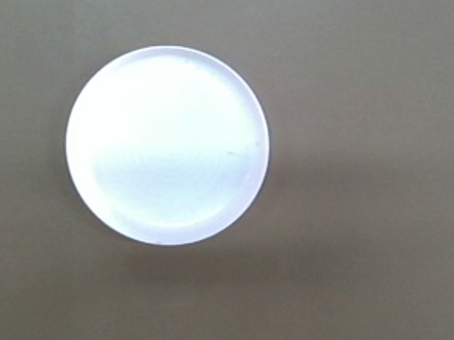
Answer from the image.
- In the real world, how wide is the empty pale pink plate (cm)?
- 19 cm
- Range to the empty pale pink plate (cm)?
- 56 cm
